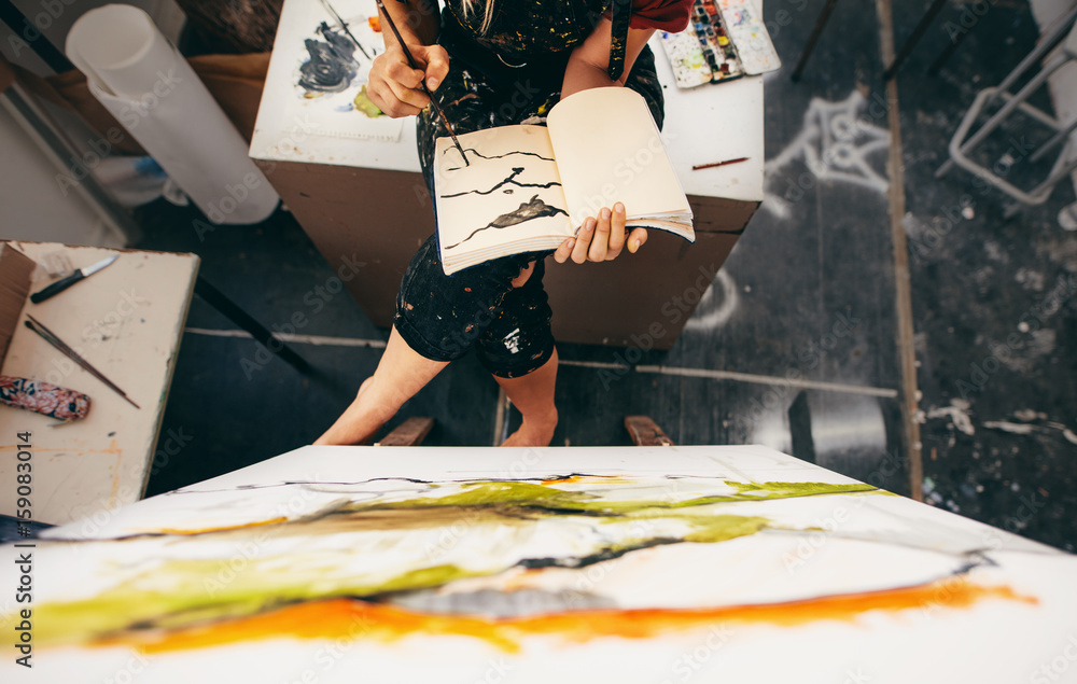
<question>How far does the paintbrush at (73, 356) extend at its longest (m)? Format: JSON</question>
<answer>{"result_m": 0.270}</answer>
